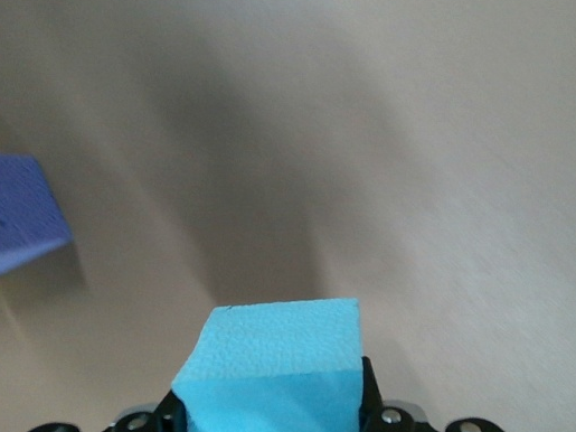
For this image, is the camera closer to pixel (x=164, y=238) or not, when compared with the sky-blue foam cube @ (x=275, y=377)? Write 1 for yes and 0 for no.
0
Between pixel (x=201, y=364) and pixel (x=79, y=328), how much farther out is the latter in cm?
16.1
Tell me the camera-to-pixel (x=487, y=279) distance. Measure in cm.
23.5
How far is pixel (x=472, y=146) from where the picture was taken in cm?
23.0
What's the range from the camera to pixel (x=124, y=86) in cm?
26.9
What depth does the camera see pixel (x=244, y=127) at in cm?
25.6
